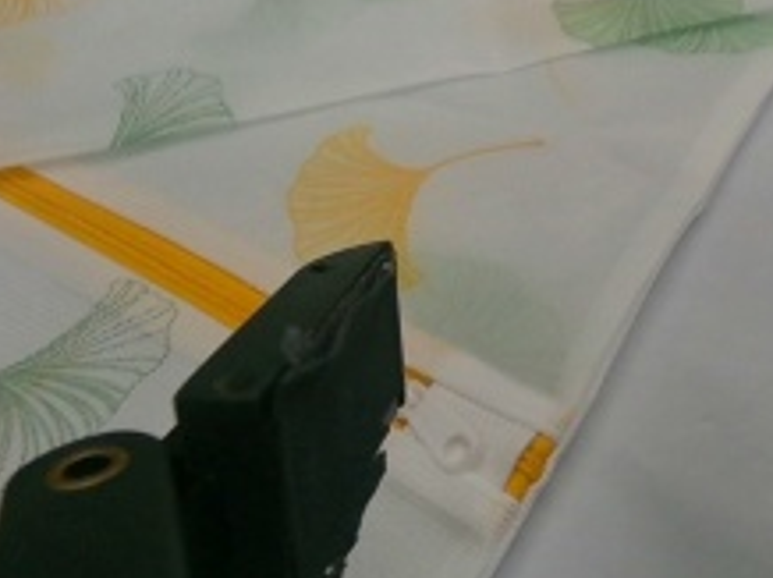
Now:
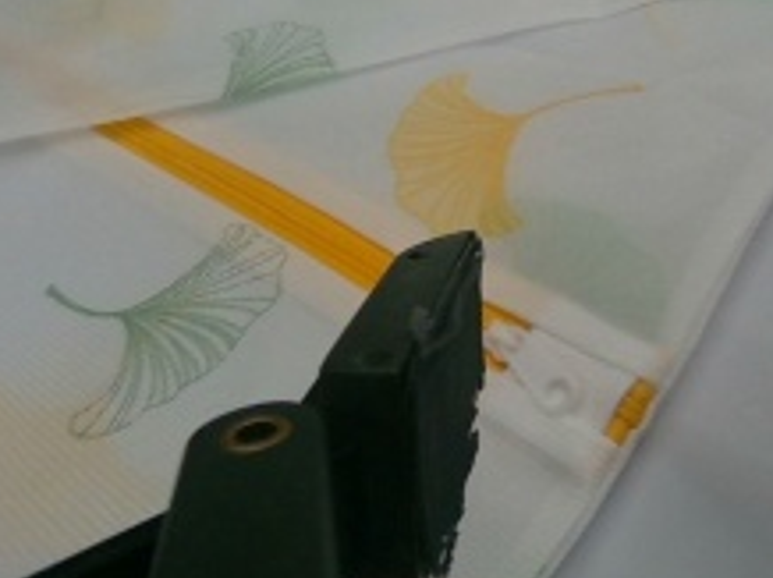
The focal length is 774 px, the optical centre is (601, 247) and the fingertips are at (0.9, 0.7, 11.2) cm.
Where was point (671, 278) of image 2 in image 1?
[571, 332]
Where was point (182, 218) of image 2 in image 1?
[64, 274]
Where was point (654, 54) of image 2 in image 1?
[556, 110]
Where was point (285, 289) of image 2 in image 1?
[174, 347]
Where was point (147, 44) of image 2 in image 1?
[29, 89]
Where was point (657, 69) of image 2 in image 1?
[559, 124]
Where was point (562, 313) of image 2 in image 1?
[462, 368]
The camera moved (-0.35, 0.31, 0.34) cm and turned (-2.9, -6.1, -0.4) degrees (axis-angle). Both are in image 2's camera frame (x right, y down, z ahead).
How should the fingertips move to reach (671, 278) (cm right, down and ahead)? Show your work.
Same point in image 1: (571, 332)
Lens distortion: small
Without the rotation = (571, 332) rotated by (2.9, 6.1, 0.4) degrees = (653, 293)
Shift in x = 653 - 671 = -18 px
Pixels from centre = 653 - 601 = 52 px
Depth = (focal length * move right - pixels from centre * move ahead) / shift = (774 * (-0.35) - 52 * 0.34) / (-18) = (-270.9 - 17.68) / (-18) = -288.58 / (-18) = 16.0 cm
Right of the camera = (x - centre x) * depth / focal length = (671 - 601) * 16.0 / 774 = 1.4 cm
Down from the camera = (y - centre y) * depth / focal length = (278 - 247) * 16.0 / 774 = 0.6 cm
From the fingertips = (right, down, depth) - fingertips = (1.4, 0.6, 16.0) - (0.9, 0.7, 11.2) = (0.5, -0.1, 4.8) cm
Is that point where the fingertips would close? no
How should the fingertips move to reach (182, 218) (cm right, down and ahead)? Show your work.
Same point in image 1: (64, 274)
Lens distortion: small, but there's too little parallax to triangulate reliably
Estimated depth: about 18.7 cm
Right of the camera = (x - centre x) * depth / focal length = (182 - 601) * 18.7 / 774 = -10.1 cm
Down from the camera = (y - centre y) * depth / focal length = (218 - 247) * 18.7 / 774 = -0.7 cm
From the fingertips = (right, down, depth) - fingertips = (-10.1, -0.7, 18.7) - (0.9, 0.7, 11.2) = (-11.0, -1.4, 7.5) cm
Is that point where the fingertips would close? no
